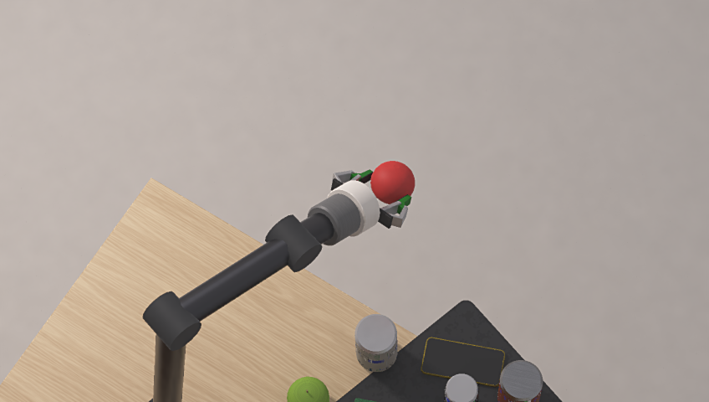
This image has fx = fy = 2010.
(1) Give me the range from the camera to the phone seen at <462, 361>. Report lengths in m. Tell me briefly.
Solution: Somewhere near 3.58m.
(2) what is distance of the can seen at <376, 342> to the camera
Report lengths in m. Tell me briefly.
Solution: 3.49m from the camera.
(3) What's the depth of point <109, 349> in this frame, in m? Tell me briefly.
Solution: Estimated at 3.61m.
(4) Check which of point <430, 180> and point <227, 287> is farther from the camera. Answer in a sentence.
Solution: Point <430, 180> is further away.
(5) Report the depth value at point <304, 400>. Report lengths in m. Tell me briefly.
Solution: Approximately 3.50m.
